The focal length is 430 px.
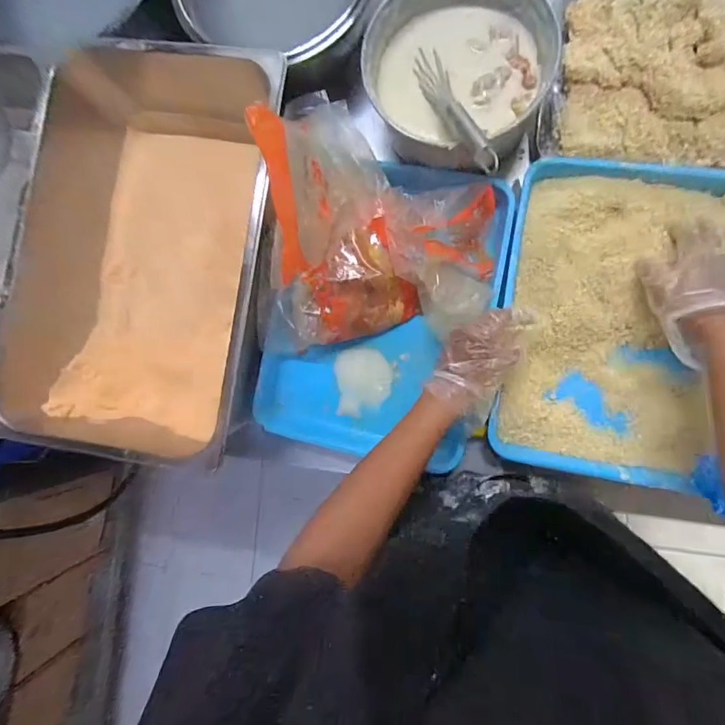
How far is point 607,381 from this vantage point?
1.901 ft

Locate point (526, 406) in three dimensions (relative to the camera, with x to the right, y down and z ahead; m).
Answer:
(0.224, 0.059, 0.579)

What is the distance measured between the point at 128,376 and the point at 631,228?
2.484 ft

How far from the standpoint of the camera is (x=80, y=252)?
68.8 centimetres

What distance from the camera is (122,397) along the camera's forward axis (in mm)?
700

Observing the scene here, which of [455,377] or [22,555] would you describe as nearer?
[455,377]

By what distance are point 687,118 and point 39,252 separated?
2.932 ft

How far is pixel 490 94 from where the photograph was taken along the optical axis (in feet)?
1.800

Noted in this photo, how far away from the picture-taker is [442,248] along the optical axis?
1.786ft

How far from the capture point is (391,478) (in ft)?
1.442

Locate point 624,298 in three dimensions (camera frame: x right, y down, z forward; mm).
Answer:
(350, -86, 557)

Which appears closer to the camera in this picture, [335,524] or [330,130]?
[335,524]

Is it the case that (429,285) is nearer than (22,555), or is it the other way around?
(429,285)

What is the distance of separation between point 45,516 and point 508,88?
5.080ft

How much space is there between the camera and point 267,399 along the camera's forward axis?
0.626 metres

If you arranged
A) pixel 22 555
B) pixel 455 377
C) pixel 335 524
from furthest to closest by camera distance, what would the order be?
pixel 22 555, pixel 455 377, pixel 335 524

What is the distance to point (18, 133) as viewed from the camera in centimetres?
66.2

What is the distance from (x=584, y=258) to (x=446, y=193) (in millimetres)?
210

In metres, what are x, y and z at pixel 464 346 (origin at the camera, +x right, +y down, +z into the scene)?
(0.122, -0.019, 0.506)

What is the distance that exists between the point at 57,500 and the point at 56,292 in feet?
3.129

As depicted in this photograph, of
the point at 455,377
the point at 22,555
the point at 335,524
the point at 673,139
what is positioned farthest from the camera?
the point at 22,555

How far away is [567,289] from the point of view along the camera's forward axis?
57.8 centimetres

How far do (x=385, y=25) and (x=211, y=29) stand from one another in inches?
9.87
